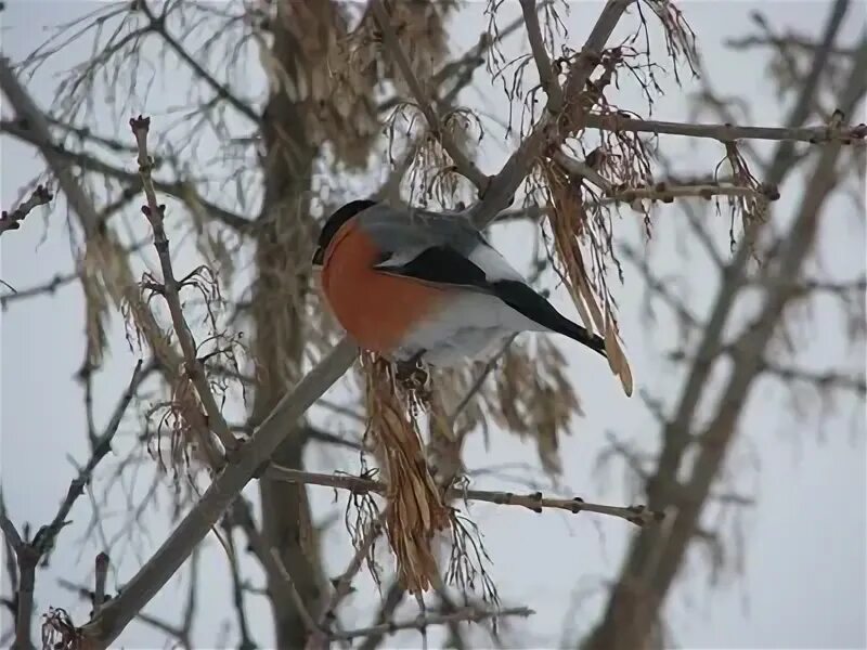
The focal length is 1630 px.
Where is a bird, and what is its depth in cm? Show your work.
Position in the image: (427, 286)
Endpoints: (316, 247), (605, 351)
Apparent span = sqrt((605 - 316)^2 + (351 - 247)^2) = 307 px
Physical span ≈ 15.5 cm
Depth = focal length * physical span / apparent span = 1630 * 15.5 / 307 = 82.3 cm
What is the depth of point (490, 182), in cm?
76.4
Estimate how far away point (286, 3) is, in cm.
107.7
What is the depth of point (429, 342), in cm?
83.0
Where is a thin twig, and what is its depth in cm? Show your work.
Position in the image: (470, 494)
Endpoints: (266, 471), (662, 517)
Apparent span = sqrt((662 - 266)^2 + (517 - 471)^2) = 399 px
Physical span ≈ 18.6 cm
Depth = focal length * physical span / apparent span = 1630 * 18.6 / 399 = 76.0 cm
